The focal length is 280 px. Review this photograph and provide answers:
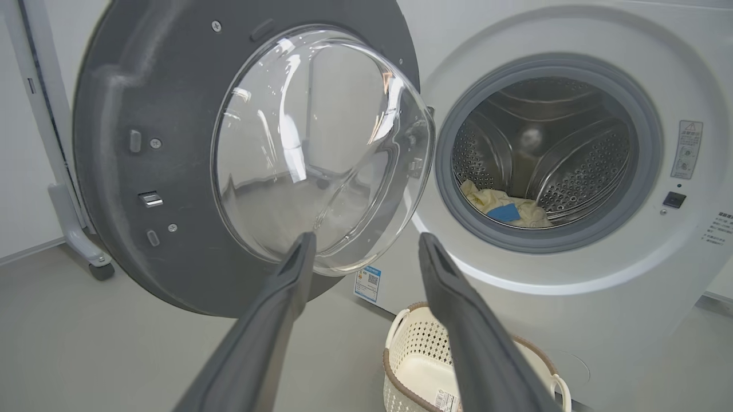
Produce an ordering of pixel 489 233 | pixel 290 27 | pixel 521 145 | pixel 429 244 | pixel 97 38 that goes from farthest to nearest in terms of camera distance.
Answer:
pixel 521 145 → pixel 489 233 → pixel 290 27 → pixel 97 38 → pixel 429 244

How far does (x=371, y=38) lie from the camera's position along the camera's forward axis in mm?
330

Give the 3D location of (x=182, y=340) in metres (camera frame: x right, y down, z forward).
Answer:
(-0.412, 0.316, 0.614)

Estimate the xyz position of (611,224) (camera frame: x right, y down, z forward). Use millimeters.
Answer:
(396, 38, 435)

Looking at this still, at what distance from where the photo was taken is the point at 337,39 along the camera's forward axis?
0.276m

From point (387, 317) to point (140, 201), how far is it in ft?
2.165

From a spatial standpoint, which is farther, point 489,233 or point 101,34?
point 489,233

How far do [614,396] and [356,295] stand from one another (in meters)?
0.585

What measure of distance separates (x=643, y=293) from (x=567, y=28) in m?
0.430

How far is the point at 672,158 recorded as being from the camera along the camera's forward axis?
14.71 inches

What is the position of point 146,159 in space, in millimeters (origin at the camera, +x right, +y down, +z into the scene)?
(-168, -32, 210)

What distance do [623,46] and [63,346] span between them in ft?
3.755

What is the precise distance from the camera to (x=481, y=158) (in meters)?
0.773

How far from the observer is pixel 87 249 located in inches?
31.48

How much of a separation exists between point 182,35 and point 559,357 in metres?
0.753

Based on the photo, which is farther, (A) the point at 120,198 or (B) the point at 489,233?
(B) the point at 489,233

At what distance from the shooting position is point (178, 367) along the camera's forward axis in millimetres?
558

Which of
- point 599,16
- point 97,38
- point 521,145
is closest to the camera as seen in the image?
point 97,38

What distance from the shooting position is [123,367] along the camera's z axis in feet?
1.764

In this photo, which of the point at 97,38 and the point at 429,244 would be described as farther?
the point at 97,38

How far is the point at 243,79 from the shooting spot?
0.236 metres

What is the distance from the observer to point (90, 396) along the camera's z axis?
0.477 metres

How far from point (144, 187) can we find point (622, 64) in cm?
57.8
